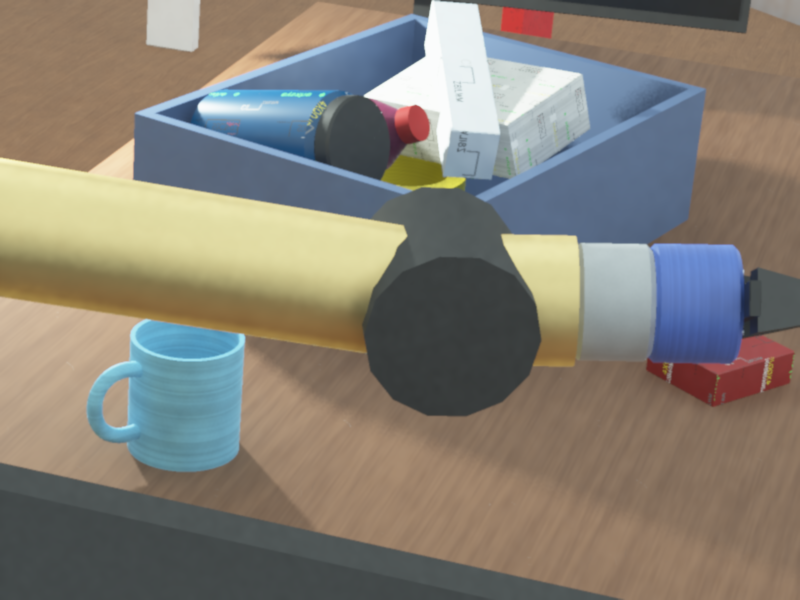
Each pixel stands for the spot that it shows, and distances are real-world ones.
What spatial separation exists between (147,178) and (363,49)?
308mm

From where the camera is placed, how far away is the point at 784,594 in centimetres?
132.4

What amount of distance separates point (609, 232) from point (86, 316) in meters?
0.436

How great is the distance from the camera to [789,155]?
2.085 metres

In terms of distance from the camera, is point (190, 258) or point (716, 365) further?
point (716, 365)

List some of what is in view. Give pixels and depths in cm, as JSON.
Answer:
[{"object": "box", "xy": [462, 91], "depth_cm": 176.7}]

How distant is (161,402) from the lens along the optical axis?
1.390 meters

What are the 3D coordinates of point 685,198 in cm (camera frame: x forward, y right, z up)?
(188.6, 24.8, 8.8)

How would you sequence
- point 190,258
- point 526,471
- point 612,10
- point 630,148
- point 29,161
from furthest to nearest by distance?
point 29,161, point 612,10, point 630,148, point 526,471, point 190,258

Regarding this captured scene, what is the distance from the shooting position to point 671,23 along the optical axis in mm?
2068

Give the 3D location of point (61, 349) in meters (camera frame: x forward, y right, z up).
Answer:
(1.562, -0.244, -0.036)

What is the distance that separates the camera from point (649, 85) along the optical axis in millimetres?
1873

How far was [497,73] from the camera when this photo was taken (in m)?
1.829

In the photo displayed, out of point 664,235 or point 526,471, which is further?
point 664,235

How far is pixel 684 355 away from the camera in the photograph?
1.149 meters

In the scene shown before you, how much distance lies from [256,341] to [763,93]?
0.856 metres

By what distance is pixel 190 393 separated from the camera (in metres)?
1.386

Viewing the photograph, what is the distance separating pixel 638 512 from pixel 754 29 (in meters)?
3.893
